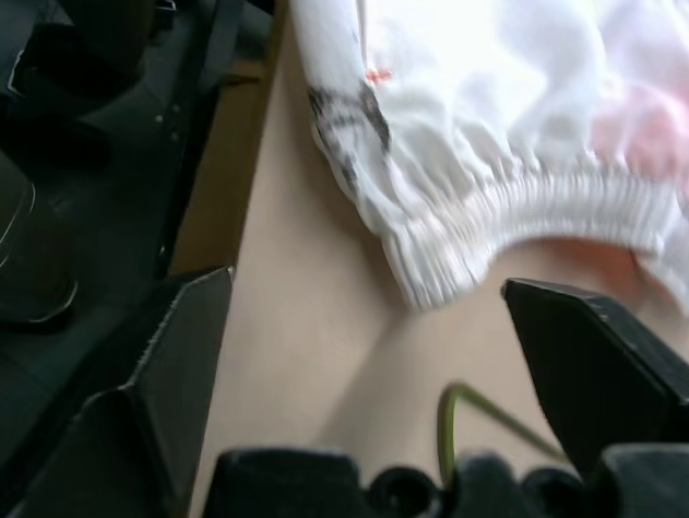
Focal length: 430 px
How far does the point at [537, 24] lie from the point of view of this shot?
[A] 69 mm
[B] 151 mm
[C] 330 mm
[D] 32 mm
B
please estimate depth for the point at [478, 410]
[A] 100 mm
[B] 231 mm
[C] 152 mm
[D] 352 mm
C
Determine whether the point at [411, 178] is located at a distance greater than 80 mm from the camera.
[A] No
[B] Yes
B
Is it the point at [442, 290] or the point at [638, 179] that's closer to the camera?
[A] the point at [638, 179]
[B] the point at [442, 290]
B
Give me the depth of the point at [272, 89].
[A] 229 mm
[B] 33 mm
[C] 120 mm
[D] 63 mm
C
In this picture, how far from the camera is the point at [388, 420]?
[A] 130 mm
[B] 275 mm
A
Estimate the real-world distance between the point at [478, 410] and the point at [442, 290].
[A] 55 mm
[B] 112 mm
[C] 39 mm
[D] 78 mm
A
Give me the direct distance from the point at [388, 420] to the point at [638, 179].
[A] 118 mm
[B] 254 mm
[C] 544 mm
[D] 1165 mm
A
